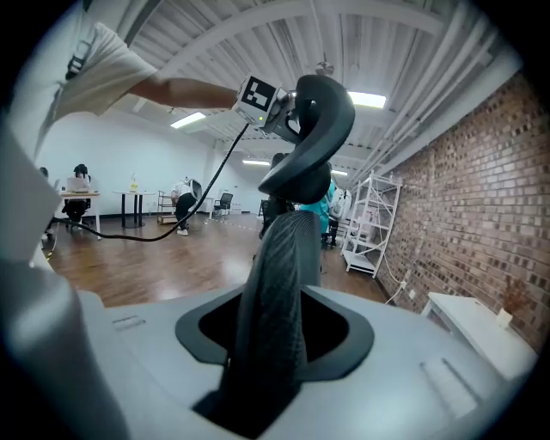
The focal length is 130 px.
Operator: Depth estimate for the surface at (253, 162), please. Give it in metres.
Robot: 4.61 m
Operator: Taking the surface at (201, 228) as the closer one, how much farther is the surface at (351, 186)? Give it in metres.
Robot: 1.43 m
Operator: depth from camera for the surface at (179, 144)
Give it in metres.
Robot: 3.08 m
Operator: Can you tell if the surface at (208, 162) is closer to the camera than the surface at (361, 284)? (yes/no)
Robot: no
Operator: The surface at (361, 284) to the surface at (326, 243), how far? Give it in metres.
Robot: 2.31 m
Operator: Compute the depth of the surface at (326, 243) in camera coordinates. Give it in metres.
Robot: 4.14 m
